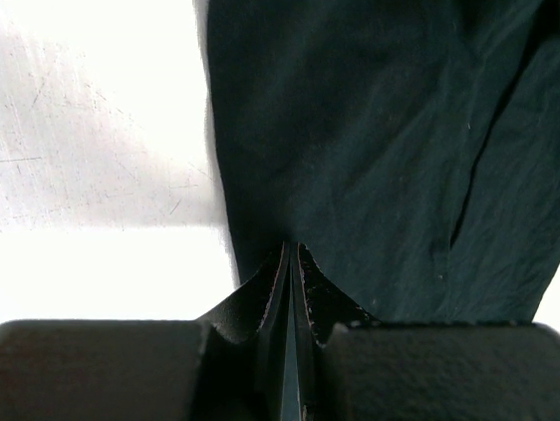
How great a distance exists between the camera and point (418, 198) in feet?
0.566

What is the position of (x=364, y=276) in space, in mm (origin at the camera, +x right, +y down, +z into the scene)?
(39, 32, 179)

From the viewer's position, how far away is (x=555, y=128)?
0.199m

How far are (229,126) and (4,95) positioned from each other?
0.194 ft

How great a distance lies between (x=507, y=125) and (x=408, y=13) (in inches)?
3.49

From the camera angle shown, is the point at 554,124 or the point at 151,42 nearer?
the point at 151,42

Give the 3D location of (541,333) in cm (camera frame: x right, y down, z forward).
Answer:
(2.3, 1.1, 3.2)

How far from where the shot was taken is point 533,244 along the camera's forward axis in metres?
0.255

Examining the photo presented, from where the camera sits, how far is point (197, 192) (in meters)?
0.134

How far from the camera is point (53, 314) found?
0.132 m

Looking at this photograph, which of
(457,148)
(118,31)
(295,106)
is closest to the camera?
(118,31)

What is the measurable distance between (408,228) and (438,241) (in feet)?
0.094

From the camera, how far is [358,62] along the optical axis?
0.428ft

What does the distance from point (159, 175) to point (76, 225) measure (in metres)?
0.030

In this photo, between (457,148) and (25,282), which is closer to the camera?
(25,282)

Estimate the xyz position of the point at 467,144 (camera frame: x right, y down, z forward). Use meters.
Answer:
(0.087, -0.030, 0.176)

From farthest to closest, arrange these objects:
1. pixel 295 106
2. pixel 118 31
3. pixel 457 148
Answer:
pixel 457 148 → pixel 295 106 → pixel 118 31

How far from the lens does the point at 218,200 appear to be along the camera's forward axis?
138 mm

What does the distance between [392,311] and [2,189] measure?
17.5 cm

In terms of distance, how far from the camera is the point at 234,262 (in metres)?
0.153

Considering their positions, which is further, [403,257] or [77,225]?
[403,257]

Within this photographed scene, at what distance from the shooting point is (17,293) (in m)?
0.124

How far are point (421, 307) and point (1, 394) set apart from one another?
0.214 meters
